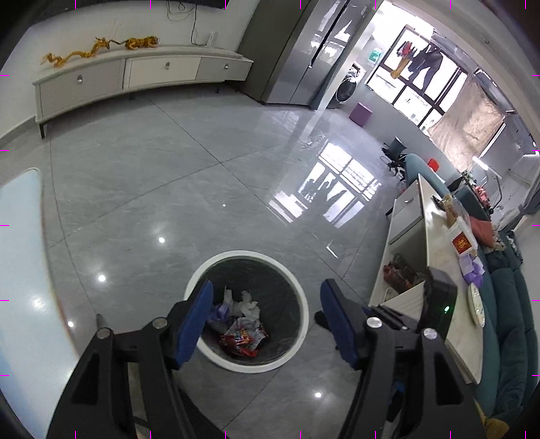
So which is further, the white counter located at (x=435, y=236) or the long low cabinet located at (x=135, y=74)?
The long low cabinet, by depth.
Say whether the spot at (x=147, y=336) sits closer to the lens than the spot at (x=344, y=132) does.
Yes.
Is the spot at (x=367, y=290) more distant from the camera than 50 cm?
Yes.
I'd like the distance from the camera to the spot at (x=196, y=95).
It's 140.5 cm away.
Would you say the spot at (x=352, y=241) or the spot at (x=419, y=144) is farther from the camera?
The spot at (x=419, y=144), by depth.
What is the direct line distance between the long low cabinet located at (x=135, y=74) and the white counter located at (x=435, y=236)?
I get 185.5 cm.
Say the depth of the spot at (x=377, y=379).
4.5 cm from the camera.
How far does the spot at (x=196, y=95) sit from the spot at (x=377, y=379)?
roughly 189.5 cm
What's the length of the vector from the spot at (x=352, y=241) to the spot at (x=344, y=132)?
181.6 cm or so.
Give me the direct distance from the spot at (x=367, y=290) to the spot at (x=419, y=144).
Roughly 335.7 cm in a straight line.
